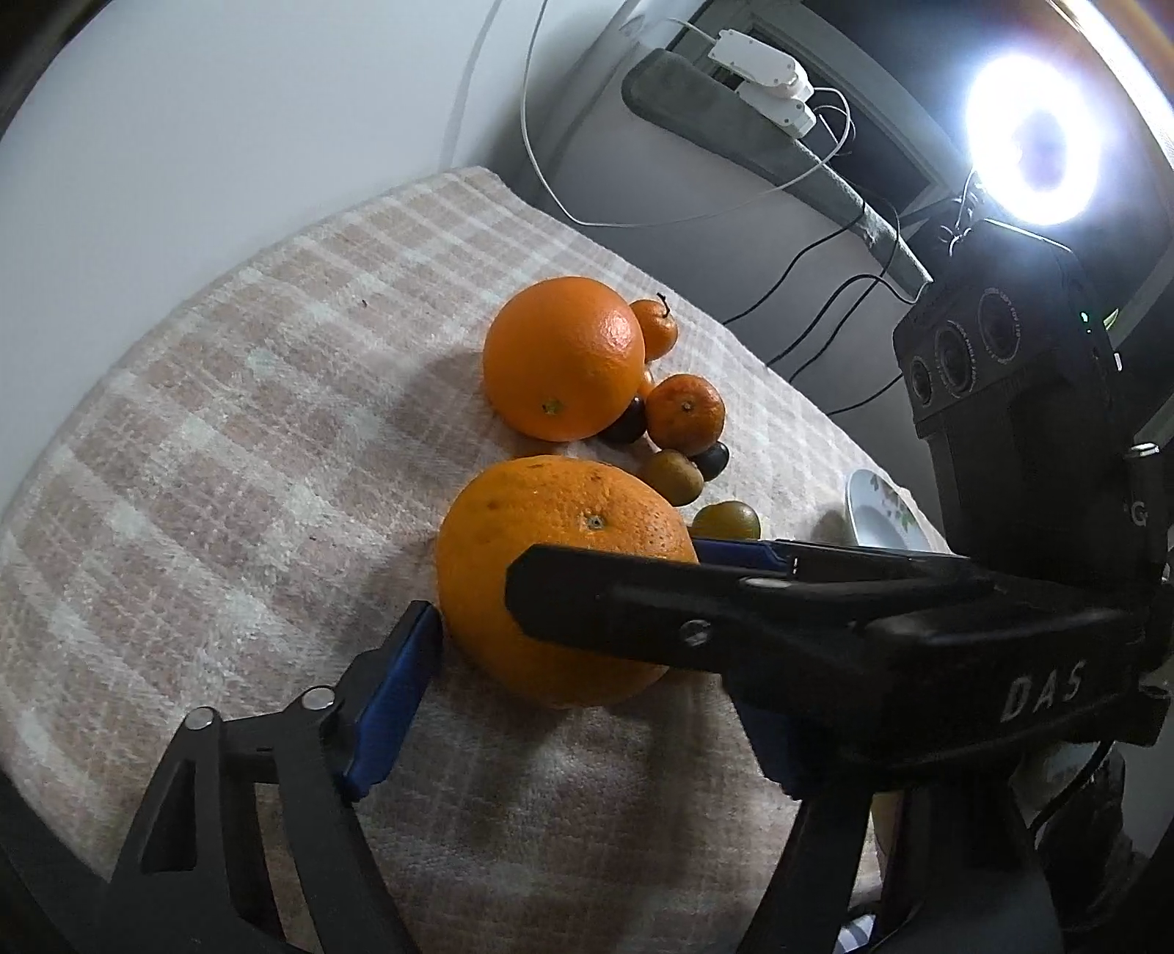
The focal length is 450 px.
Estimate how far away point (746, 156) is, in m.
0.35
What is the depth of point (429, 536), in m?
0.14
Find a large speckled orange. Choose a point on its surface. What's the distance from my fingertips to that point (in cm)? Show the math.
Where the fingertips would meet: pixel (577, 604), depth ≈ 13.1 cm
Large speckled orange: pixel (564, 346), depth ≈ 14.7 cm
Ahead = object depth - fingertip depth = 14.7 - 13.1 = 1.6 cm
Right of the fingertips ≈ -0.4 cm
Down from the fingertips ≈ -8.2 cm
Total distance = sqrt(ahead^2 + right^2 + down^2) = sqrt(1.6^2 + (-0.4)^2 + (-8.2)^2) = 8.4 cm
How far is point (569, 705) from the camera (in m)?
0.10
